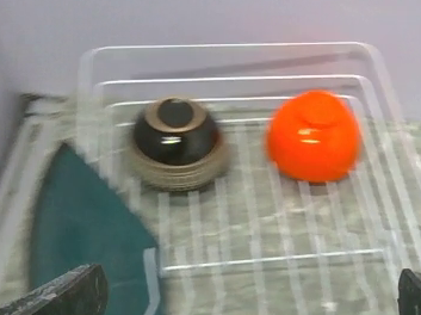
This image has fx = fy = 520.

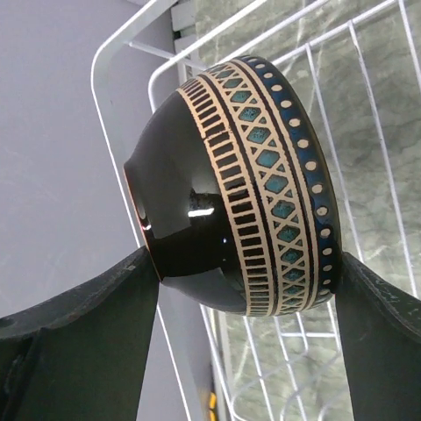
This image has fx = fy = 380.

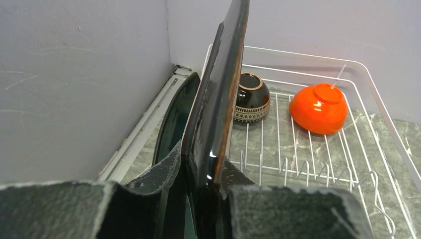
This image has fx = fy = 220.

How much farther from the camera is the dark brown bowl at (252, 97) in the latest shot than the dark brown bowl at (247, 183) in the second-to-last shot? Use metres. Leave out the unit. 0.288
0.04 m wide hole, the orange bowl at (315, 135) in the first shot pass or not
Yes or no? no
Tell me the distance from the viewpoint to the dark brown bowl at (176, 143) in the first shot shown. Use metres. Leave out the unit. 0.511
